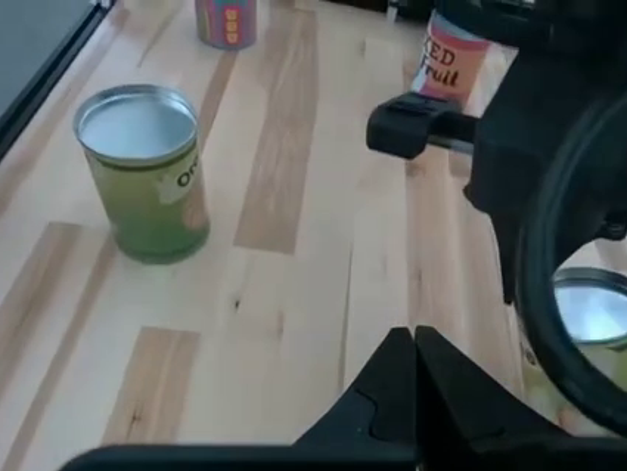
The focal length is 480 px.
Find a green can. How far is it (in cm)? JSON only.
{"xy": [136, 120], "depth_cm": 27.6}
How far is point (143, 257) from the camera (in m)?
0.328
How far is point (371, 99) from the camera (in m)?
0.492
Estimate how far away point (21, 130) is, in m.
0.385
